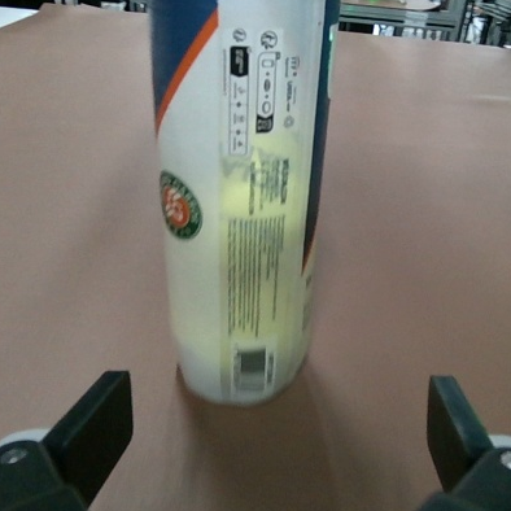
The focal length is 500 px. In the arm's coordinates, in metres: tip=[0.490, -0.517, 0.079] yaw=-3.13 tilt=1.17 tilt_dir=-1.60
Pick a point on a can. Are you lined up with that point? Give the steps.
Can: at (243, 16)
Spot straight below the gripper: below the picture
Offset right in the picture ≈ -0.019 m
Offset up in the picture ≈ 0.052 m
Picture right, in the arm's axes = (cos(yaw), sin(yaw)) = (cos(-3.13), sin(-3.13)) = (-1.000, -0.012)
Picture up, in the arm's axes = (-sin(yaw), cos(yaw)) = (0.012, -1.000)
Move = offset right × picture right + offset up × picture up = -0.019 × (-1.000, -0.012) + 0.052 × (0.012, -1.000) = (0.020, -0.052) m
New position = tip + move = (0.490, -0.517) + (0.020, -0.052) = (0.510, -0.569) m
Distance to move = √(0.020² + (-0.052)²) = 0.056 m
Lined up (within 0.02 m)? 0.056 ≥ 0.02, so no
